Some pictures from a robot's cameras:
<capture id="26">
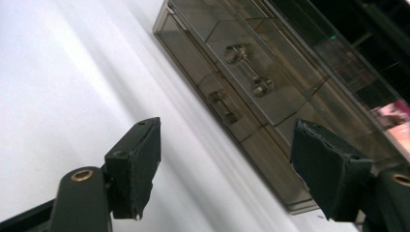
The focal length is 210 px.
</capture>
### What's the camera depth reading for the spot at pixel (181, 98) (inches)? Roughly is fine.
About 8 inches.

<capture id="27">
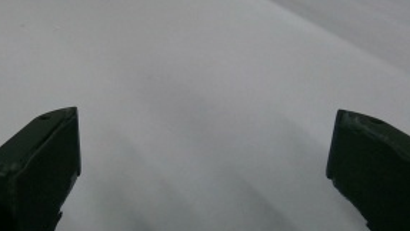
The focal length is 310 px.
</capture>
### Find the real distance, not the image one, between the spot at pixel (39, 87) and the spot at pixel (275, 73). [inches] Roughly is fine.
5 inches or so.

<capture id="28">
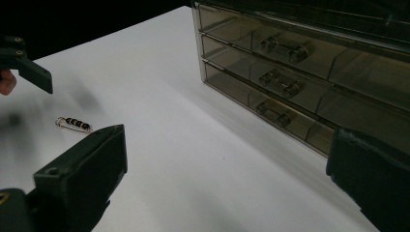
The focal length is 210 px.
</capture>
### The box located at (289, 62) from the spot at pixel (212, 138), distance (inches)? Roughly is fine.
Looks like 4 inches.

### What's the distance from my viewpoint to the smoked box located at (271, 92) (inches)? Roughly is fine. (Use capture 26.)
I'd say 7 inches.

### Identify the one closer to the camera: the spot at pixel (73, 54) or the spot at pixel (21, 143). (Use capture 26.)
The spot at pixel (21, 143) is in front.

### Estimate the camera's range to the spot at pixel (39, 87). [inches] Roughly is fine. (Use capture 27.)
Around 6 inches.

